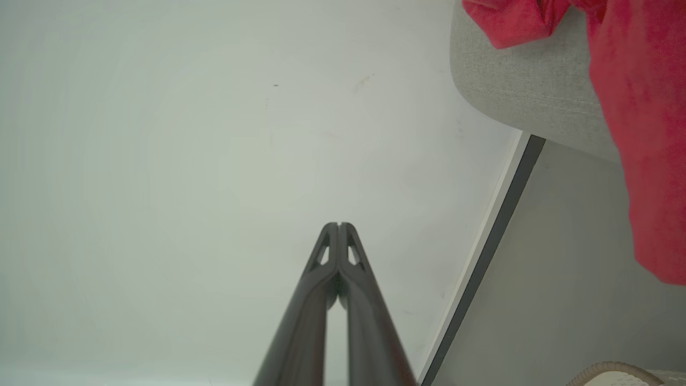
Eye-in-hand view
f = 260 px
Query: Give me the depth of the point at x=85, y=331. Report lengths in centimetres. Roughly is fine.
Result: 77 centimetres
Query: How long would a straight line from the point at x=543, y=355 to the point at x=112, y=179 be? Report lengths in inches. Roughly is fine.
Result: 40 inches
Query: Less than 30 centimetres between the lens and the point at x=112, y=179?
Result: nope
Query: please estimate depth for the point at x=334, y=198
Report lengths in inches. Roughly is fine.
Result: 24 inches
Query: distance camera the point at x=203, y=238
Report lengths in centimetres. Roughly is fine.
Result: 64 centimetres
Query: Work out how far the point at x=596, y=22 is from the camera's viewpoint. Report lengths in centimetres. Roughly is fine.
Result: 14 centimetres
